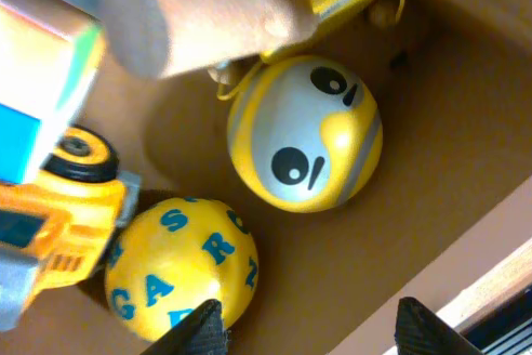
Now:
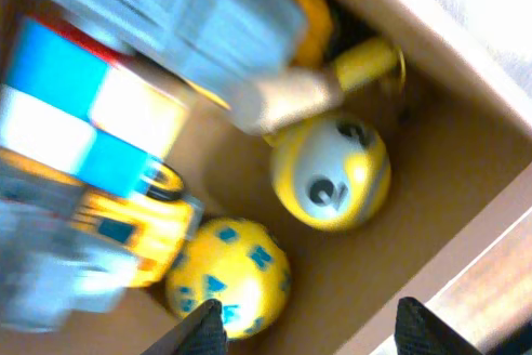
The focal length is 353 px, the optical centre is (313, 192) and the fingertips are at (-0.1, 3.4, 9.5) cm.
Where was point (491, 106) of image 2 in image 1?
[529, 38]
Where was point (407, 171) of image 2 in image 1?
[403, 135]
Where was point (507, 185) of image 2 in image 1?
out of view
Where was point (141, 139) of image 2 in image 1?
[22, 100]
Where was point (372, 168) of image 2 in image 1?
[358, 132]
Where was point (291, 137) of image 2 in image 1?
[252, 89]
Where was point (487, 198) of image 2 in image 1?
[519, 177]
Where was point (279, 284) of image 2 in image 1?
[243, 278]
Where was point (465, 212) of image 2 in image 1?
[486, 195]
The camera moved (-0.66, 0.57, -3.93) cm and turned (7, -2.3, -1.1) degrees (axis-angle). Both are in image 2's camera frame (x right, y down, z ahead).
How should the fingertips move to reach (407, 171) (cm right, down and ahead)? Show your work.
In image 1: (403, 135)
Lens distortion: small
Corrected for the turn = (403, 135) rotated by (-7, 2.3, 1.1) degrees = (418, 180)
Disparity in x = 418 - 407 = 11 px
Pixels from centre = 418 - 313 = 105 px
Depth = (focal length * move right - pixels from centre * move ahead) / disparity = (353 * (-0.66) - 105 * (-3.93)) / 11 = (-232.98 - (-412.65)) / 11 = 179.67 / 11 = 16.3 cm
Right of the camera = (x - centre x) * depth / focal length = (407 - 313) * 16.3 / 353 = 4.3 cm
Down from the camera = (y - centre y) * depth / focal length = (171 - 192) * 16.3 / 353 = -1.0 cm
Offset = (right, down, depth) - fingertips = (4.3, -1.0, 16.3) - (-0.1, 3.4, 9.5) = (4.4, -4.4, 6.8) cm
Between the fingers? no
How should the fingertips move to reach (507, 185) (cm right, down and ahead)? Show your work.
In image 1: out of view, so can't triangulate
Depth ≈ 11.8 cm
Right of the camera = (x - centre x) * depth / focal length = (507 - 313) * 11.8 / 353 = 6.5 cm
Down from the camera = (y - centre y) * depth / focal length = (185 - 192) * 11.8 / 353 = -0.2 cm
Offset = (right, down, depth) - fingertips = (6.5, -0.2, 11.8) - (-0.1, 3.4, 9.5) = (6.6, -3.6, 2.3) cm
Between the fingers? no
